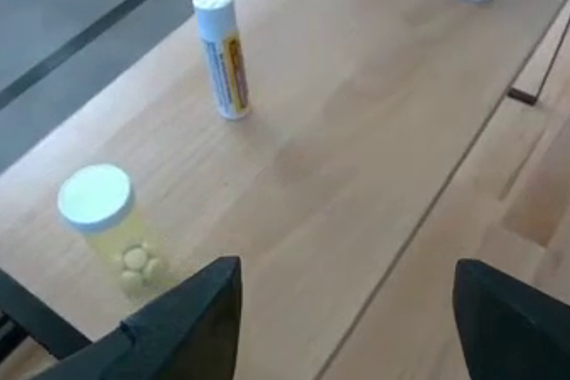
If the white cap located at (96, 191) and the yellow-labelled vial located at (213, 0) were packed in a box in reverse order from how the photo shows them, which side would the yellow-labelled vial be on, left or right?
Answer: left
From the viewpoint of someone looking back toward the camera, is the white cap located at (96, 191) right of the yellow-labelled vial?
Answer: yes
